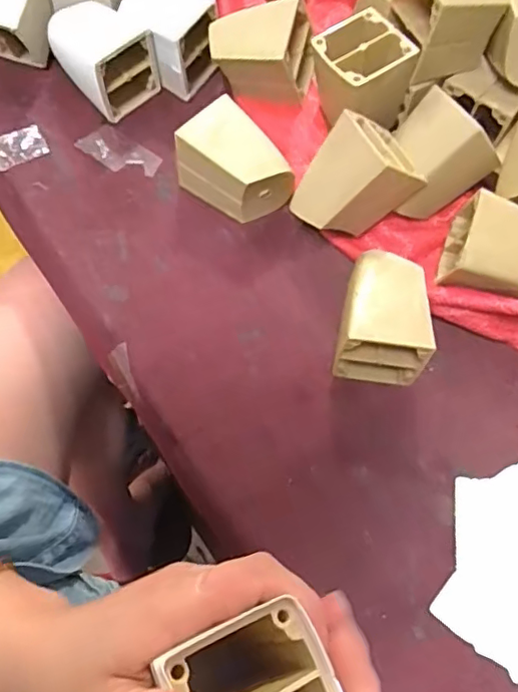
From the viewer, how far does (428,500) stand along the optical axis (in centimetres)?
36.1

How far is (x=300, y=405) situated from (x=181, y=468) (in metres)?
0.09

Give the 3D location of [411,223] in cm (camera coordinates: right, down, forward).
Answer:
(11.4, -9.2, 43.2)

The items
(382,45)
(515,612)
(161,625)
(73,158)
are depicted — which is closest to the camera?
(161,625)

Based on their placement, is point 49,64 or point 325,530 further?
point 49,64

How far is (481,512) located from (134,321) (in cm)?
26.5

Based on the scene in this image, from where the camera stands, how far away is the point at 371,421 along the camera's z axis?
0.38 metres

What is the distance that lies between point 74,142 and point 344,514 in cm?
36.2

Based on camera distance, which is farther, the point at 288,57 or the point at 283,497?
the point at 288,57

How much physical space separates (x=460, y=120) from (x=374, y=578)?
0.30 metres

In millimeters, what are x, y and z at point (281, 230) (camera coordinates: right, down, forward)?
(17, -89, 444)

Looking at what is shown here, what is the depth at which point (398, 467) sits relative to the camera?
1.220 feet

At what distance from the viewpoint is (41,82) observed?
498 millimetres

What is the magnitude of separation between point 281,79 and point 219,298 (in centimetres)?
17.4

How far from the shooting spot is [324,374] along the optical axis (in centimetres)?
39.4

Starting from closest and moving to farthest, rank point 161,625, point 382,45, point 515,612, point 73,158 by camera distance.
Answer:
point 161,625, point 515,612, point 382,45, point 73,158

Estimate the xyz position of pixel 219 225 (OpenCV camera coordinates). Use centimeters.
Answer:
(-3.0, -9.3, 44.1)

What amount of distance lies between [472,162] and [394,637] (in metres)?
0.32

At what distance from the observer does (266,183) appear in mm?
414

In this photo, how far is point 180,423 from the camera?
38.0 centimetres

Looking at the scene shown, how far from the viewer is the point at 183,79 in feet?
1.56

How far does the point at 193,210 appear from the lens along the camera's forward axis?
44.8 cm

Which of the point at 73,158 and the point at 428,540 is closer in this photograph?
the point at 428,540
